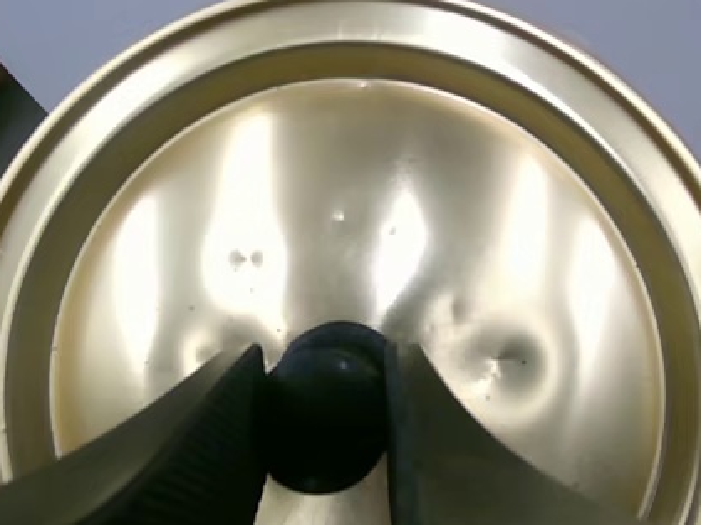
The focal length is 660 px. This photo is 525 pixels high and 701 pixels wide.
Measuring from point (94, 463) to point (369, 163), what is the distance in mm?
99

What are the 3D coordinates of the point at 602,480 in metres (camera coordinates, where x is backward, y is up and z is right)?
(-0.147, -0.049, 0.057)

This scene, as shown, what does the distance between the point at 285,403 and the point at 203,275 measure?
5.2cm

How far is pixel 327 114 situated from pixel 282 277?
42 millimetres

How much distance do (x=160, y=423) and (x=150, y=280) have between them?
0.080m

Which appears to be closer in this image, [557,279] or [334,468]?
[334,468]

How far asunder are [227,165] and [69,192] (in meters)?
0.038

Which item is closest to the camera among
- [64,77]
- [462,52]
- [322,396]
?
[322,396]

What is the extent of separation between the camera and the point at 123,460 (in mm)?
80

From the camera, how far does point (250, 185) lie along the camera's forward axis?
0.163 metres

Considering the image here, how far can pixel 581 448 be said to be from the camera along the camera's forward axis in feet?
0.486

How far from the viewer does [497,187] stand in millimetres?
155

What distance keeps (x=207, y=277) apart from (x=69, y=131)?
0.049 m

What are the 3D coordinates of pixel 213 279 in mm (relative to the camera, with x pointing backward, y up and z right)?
(-162, -4, -33)

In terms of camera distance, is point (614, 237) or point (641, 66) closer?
point (614, 237)

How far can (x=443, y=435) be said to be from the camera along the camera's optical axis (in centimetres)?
8.2

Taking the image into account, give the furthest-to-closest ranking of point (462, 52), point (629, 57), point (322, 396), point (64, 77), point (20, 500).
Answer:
point (64, 77)
point (629, 57)
point (462, 52)
point (322, 396)
point (20, 500)

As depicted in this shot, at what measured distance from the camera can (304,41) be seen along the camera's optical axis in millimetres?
156

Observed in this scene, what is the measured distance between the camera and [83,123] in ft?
0.525

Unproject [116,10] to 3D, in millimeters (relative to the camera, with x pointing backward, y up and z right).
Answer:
(-413, 161, -149)

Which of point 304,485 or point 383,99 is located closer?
point 304,485

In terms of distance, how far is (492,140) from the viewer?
15.7cm

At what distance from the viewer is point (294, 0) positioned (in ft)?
0.518
